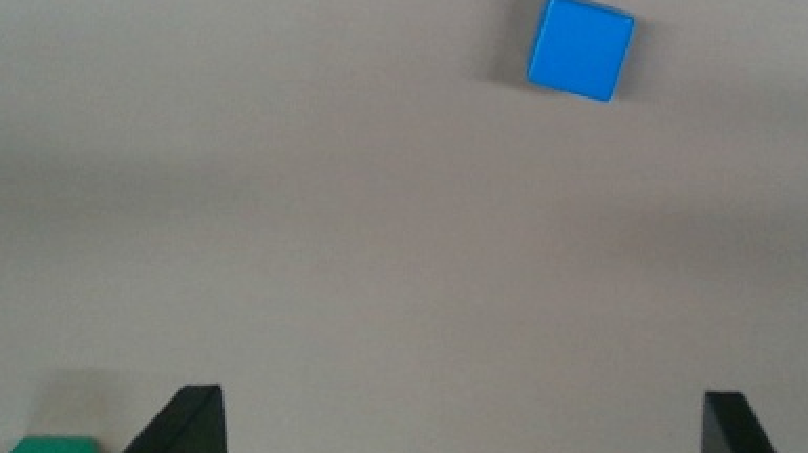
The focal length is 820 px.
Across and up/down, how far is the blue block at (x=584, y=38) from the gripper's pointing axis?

right 1.8in; up 2.7in

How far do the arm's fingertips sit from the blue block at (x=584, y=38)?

12.2in

